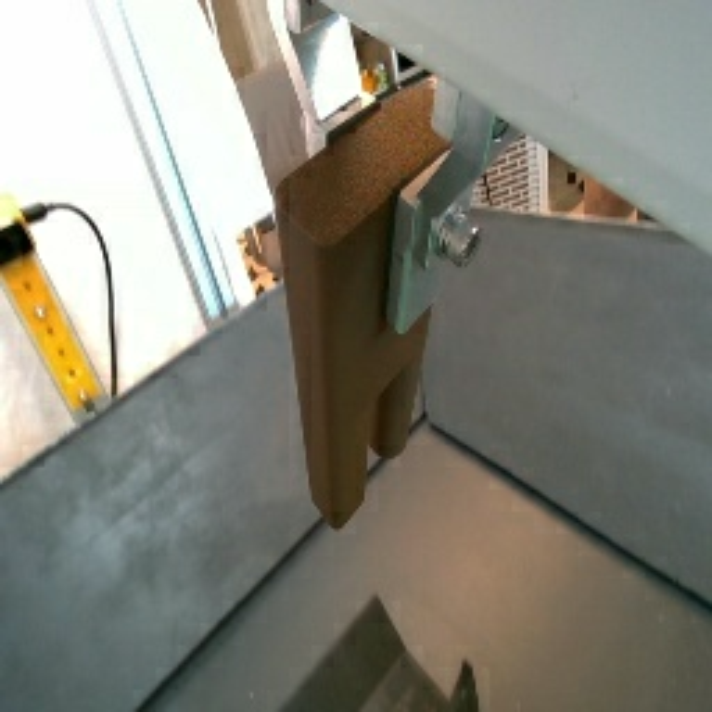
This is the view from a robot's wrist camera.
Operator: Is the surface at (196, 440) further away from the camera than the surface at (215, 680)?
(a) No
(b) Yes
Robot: b
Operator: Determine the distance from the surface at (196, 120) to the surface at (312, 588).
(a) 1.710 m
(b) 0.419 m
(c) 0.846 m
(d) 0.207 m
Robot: b
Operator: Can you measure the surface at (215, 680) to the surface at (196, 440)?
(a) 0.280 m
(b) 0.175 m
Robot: b
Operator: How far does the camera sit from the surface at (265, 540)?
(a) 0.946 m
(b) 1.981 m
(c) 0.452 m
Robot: c
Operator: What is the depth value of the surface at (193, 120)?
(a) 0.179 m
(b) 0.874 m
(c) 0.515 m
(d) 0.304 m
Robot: c
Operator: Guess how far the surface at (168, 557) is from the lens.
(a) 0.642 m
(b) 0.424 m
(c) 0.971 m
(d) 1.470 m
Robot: b
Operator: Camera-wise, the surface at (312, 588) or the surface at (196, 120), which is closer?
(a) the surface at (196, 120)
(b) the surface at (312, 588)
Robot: b
